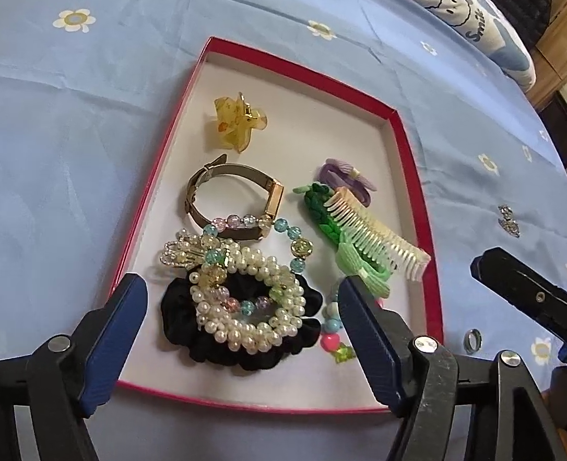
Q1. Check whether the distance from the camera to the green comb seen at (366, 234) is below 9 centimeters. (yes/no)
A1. no

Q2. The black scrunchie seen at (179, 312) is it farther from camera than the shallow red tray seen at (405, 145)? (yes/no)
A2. no

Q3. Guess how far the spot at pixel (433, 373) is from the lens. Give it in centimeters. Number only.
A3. 7.0

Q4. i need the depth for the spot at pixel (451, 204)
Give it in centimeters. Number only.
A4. 33.5

